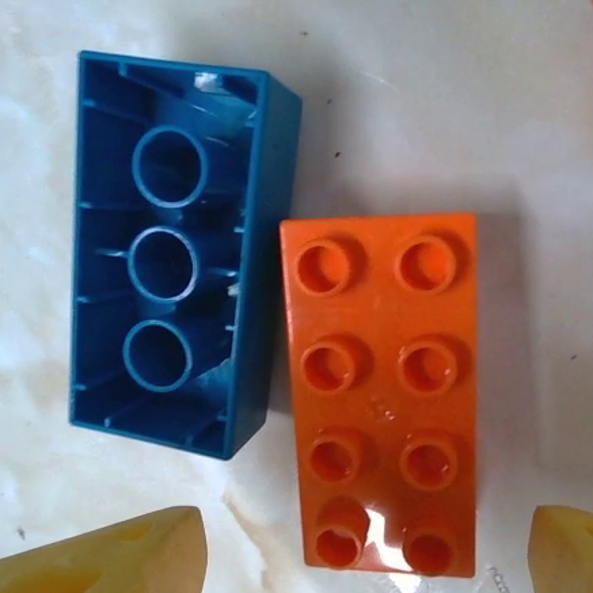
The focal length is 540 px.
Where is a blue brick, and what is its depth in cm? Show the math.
Pixel: (181, 326)
Opposite edges: (151, 442), (192, 64)
Size in the image = √((192 - 151)² + (442 - 64)²) = 380 px
True size ≈ 6.3 cm
Distance = focal length × true size / size in the image = 540 × 6.3 / 380 = 9.0 cm
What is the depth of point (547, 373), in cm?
10.3
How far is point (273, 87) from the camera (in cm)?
8.3
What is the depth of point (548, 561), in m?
0.085
